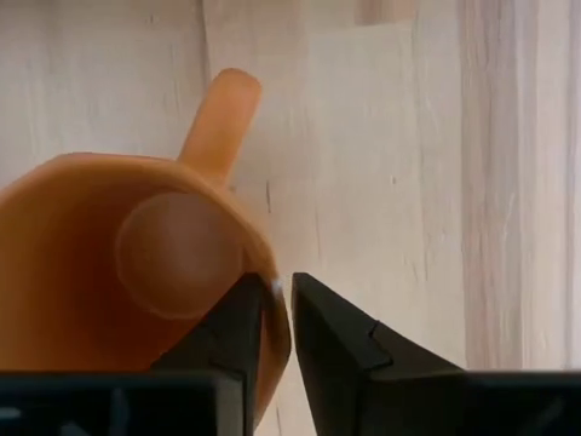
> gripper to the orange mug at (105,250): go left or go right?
Left.
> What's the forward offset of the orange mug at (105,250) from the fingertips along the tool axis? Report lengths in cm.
5.4 cm.
